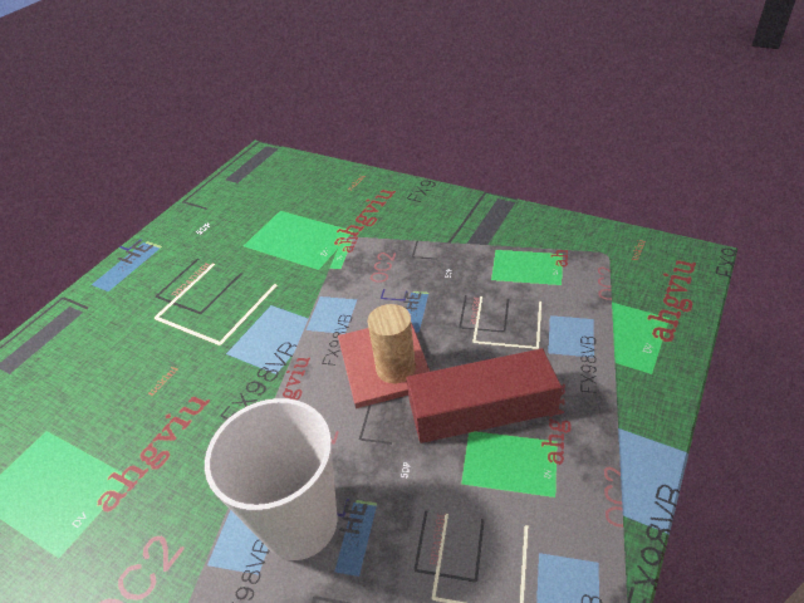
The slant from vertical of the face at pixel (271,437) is 7°.
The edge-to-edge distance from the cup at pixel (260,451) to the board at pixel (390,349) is 3 inches.
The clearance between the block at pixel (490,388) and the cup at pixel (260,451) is 3 inches.
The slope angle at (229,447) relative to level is 83°.
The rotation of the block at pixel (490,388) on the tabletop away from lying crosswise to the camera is 11°.
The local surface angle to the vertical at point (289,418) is 7°.
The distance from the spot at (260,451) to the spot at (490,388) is 7 inches.
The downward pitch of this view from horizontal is 44°.
